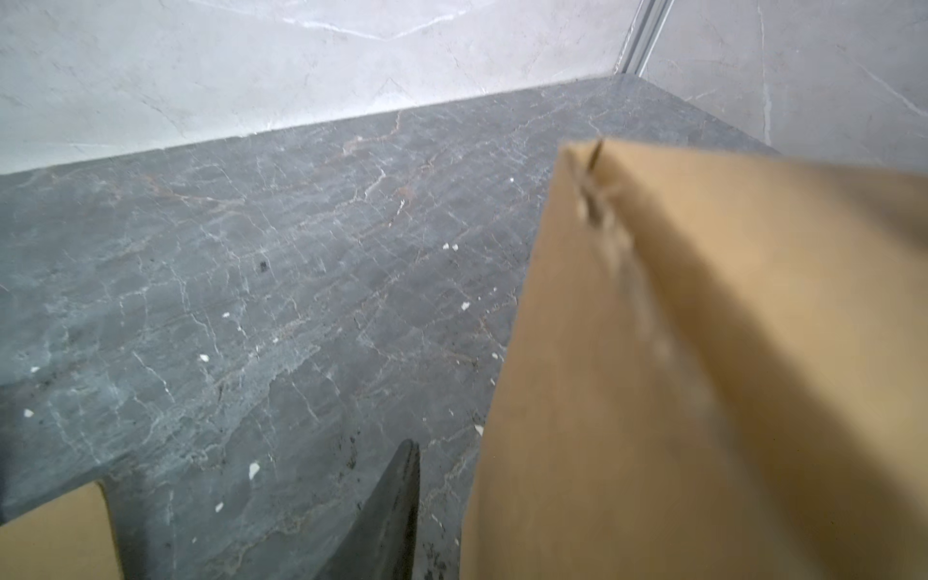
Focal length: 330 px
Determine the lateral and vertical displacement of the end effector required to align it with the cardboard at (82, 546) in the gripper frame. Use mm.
Left 138 mm, down 49 mm.
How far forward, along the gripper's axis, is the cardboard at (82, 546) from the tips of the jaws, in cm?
~0.5 cm.
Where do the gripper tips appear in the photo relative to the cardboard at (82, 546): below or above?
Above.
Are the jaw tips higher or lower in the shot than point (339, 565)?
Higher.
